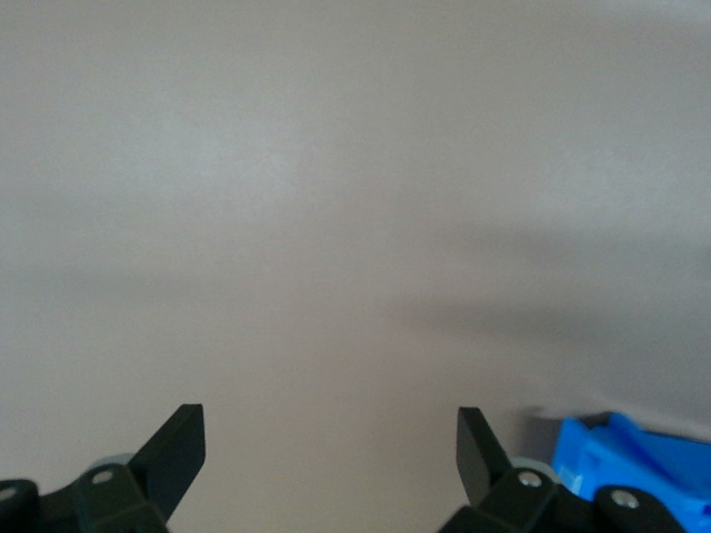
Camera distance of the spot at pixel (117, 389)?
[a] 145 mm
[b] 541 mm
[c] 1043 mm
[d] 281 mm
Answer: [b] 541 mm
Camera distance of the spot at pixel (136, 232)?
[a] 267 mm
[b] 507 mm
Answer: [b] 507 mm
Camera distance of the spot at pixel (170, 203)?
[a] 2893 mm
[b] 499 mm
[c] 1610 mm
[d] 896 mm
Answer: [b] 499 mm
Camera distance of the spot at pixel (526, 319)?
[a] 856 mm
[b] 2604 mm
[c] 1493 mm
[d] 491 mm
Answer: [d] 491 mm
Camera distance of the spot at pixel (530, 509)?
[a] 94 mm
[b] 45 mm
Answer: [a] 94 mm
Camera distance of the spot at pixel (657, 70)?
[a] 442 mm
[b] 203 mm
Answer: [a] 442 mm
